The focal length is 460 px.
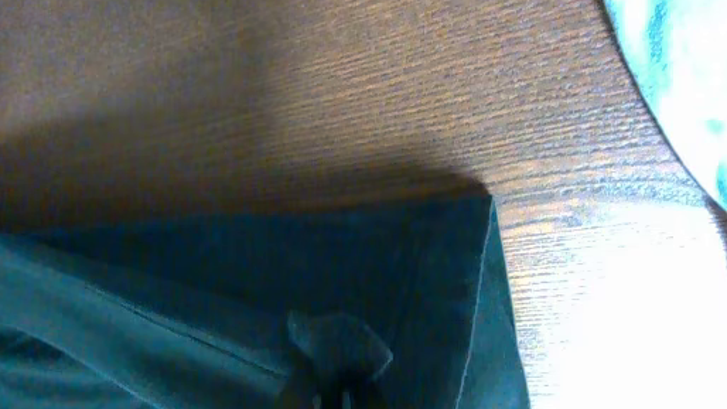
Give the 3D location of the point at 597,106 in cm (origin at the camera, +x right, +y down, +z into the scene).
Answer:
(8.3, -3.5, 17.0)

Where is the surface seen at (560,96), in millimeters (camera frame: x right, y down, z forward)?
(71, -39, 172)

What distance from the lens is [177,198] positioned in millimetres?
218

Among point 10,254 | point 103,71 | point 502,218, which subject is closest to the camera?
point 502,218

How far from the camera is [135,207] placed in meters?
0.23

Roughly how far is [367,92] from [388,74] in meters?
0.01

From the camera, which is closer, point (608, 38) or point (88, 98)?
point (608, 38)

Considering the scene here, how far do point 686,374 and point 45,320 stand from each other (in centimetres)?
30.5

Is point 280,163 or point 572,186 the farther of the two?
point 280,163

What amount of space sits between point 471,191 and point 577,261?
4.9cm

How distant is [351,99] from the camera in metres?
0.19

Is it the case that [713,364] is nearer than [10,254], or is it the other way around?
[713,364]

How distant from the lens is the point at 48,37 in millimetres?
215

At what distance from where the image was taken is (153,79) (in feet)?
0.68

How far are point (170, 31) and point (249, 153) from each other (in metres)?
0.07

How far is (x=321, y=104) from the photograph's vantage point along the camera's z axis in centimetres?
19.2

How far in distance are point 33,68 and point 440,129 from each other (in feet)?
0.67

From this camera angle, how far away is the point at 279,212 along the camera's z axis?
20.8cm

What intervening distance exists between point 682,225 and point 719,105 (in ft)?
0.14

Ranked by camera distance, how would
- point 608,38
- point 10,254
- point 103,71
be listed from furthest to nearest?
point 10,254 > point 103,71 > point 608,38

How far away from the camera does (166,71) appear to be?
0.671 feet

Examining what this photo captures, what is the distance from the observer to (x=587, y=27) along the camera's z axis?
165 mm

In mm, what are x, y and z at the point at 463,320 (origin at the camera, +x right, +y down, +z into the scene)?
(39, 46, 185)
